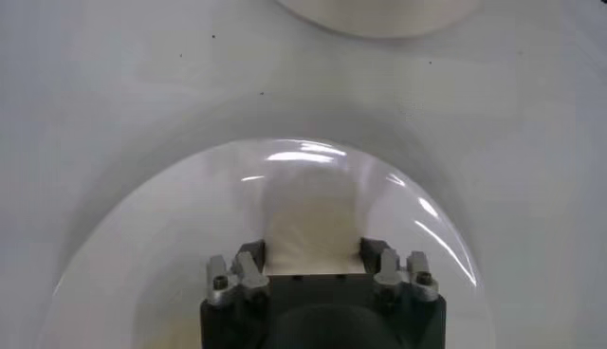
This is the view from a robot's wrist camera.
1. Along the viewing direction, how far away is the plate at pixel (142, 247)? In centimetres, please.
~21.2 centimetres.
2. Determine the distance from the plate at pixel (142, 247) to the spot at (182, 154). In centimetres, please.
~7.2 centimetres.
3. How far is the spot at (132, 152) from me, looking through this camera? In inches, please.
~9.0 inches.
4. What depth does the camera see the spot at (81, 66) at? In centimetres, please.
~22.8 centimetres.
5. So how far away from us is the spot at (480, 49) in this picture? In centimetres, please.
~28.3 centimetres.
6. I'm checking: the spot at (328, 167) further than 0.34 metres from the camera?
No.
